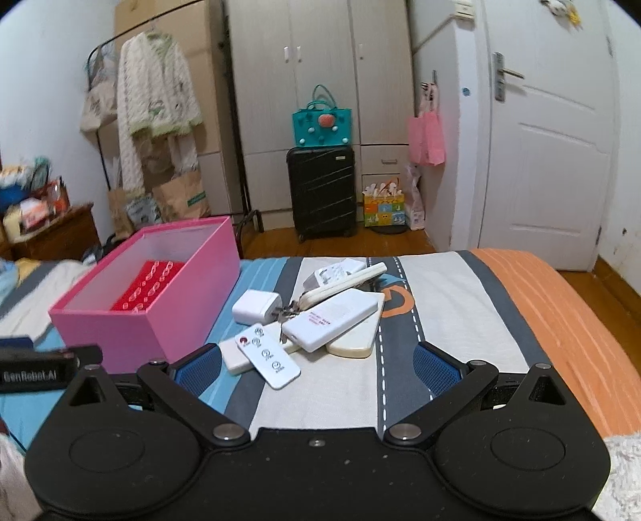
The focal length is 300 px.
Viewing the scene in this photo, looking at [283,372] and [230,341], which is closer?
[283,372]

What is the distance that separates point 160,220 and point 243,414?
1616 mm

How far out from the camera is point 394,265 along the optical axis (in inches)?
19.87

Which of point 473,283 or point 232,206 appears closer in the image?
point 473,283

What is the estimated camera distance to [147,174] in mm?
1659

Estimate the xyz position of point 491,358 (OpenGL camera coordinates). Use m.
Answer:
(0.196, -0.092, -0.289)

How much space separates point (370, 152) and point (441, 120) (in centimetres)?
54.4

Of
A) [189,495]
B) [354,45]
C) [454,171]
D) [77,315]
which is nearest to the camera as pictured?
[189,495]

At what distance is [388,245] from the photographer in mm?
1575

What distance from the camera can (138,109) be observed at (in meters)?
1.080

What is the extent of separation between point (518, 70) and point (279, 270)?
1.270m

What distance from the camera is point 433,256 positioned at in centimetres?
53.2

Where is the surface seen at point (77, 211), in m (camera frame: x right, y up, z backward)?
(-1.115, 0.305, -1.031)

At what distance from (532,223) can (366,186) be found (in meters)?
0.991

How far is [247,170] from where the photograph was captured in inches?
65.28

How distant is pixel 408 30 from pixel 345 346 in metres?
1.971

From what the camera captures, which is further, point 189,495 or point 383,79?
point 383,79

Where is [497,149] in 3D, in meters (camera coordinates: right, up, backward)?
(0.756, 0.541, -1.011)

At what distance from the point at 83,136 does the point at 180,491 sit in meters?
2.089

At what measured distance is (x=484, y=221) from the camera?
1.182 meters

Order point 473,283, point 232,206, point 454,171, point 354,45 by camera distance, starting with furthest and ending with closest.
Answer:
point 232,206 → point 354,45 → point 454,171 → point 473,283

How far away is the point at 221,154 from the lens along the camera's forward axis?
1.685 meters

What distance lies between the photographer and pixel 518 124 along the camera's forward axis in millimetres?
931
